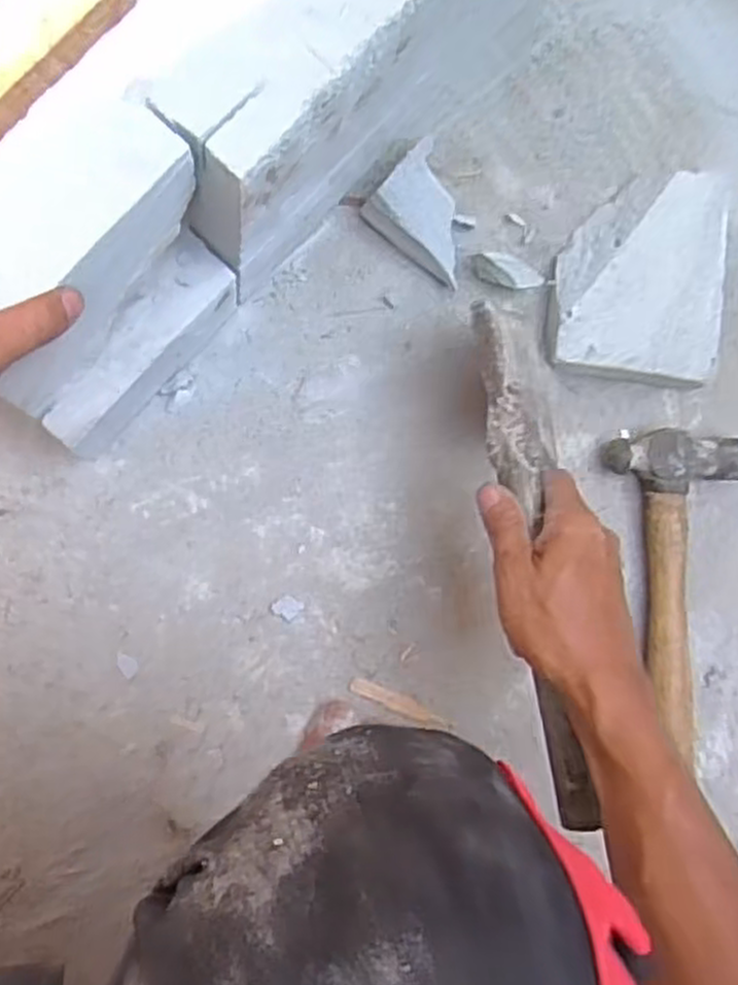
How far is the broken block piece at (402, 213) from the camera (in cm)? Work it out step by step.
Edges: (431, 137), (431, 275)
Actual size ≈ 10.0 cm
Size in the image = 275 - 137 = 138 px
Focal length ≈ 820 px
Distance = focal length · actual size / size in the image = 820 · 10.0 / 138 = 59.4 cm
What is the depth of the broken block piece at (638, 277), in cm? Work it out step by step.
Edges: (677, 171), (677, 386)
Actual size ≈ 15.8 cm
Size in the image = 386 - 171 = 215 px
Distance = focal length · actual size / size in the image = 820 · 15.8 / 215 = 60.3 cm
